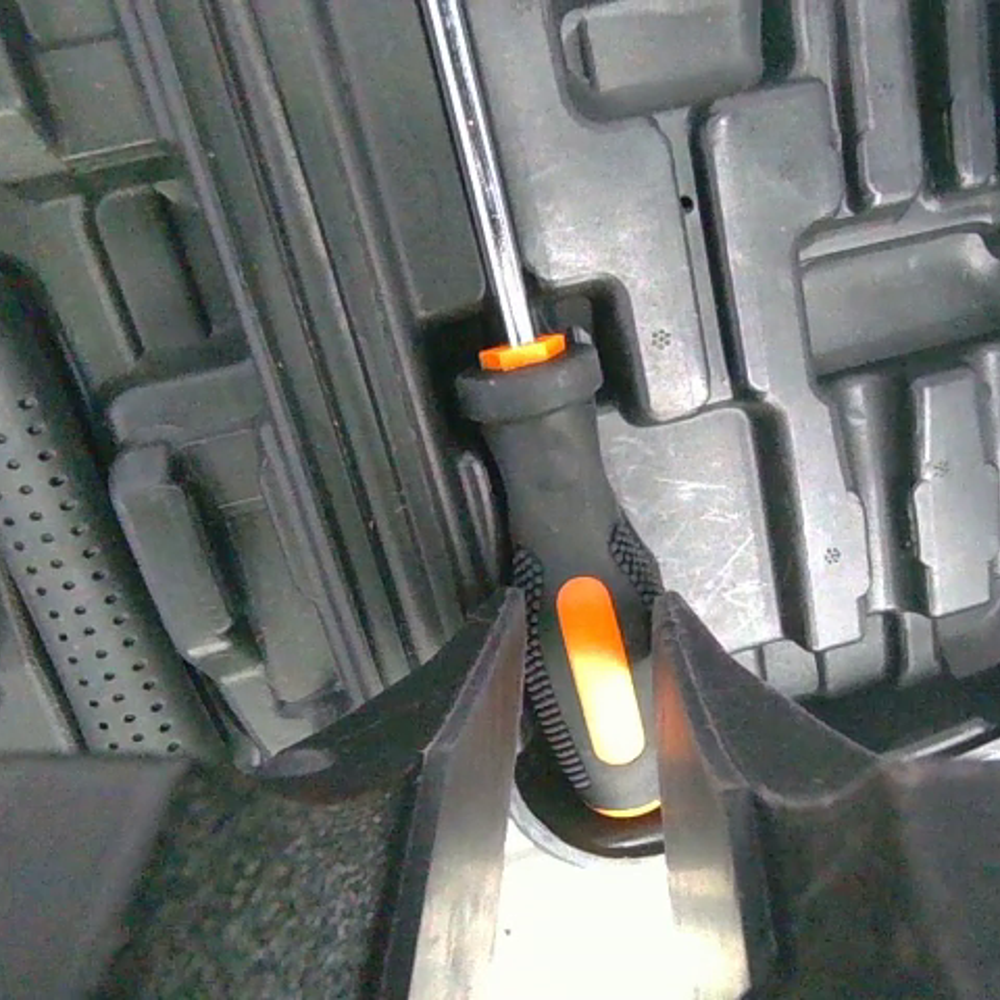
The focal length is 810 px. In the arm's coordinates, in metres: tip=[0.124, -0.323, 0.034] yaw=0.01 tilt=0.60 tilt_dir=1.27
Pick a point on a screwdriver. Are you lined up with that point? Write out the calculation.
Screwdriver: pixel (584, 571)
Where the gripper would land if it went straight down: (584, 612)
Gap right in the picture ≈ -0.002 m
Gap up in the picture ≈ 0.011 m
Picture right, in the arm's axes = (cos(yaw), sin(yaw)) = (cos(0.01), sin(0.01)) = (1.000, 0.010)
Picture up, in the arm's axes = (-sin(yaw), cos(yaw)) = (-0.010, 1.000)
Move = gap right × picture right + gap up × picture up = -0.002 × (1.000, 0.010) + 0.011 × (-0.010, 1.000) = (-0.002, 0.011) m
New position = tip + move = (0.124, -0.323) + (-0.002, 0.011) = (0.122, -0.312) m
Length of the move = √((-0.002)² + 0.011²) = 0.011 m
Lined up (within 0.02 m)? 0.011 < 0.02, so yes
